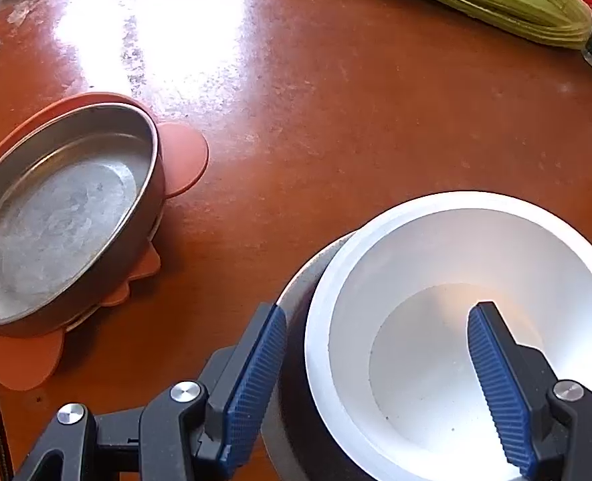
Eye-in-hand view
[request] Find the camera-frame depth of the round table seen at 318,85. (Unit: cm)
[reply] 28.5
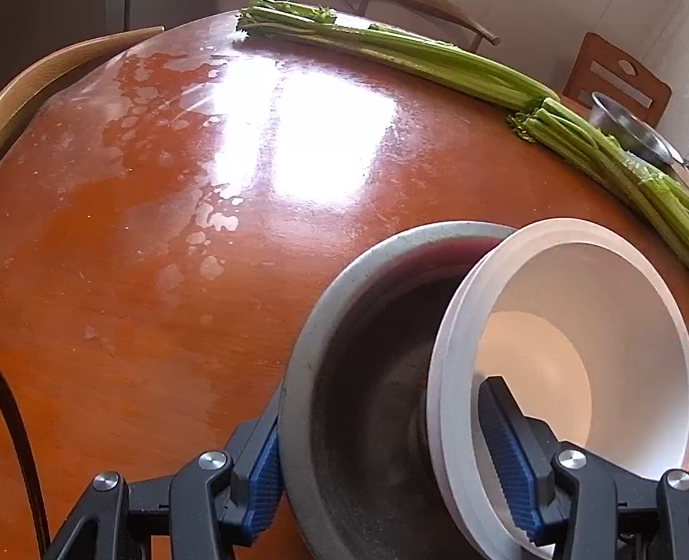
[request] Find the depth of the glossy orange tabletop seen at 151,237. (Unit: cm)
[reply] 19.7
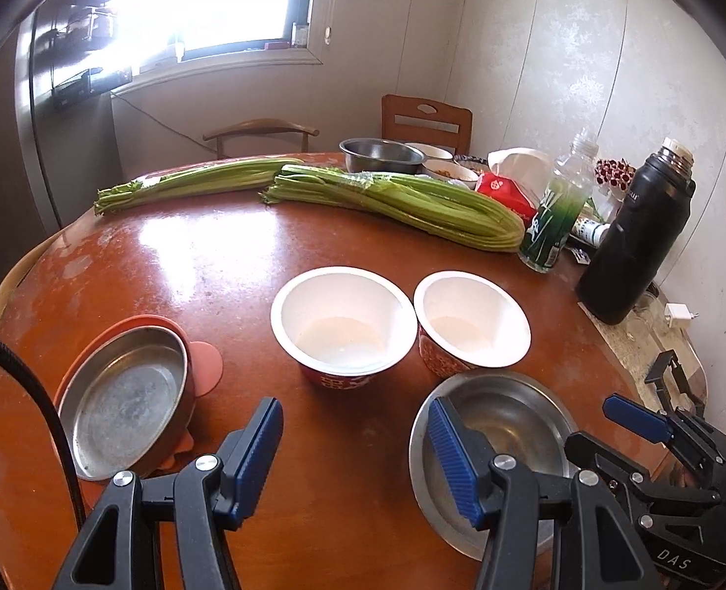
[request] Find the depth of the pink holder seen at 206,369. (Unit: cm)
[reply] 19.2
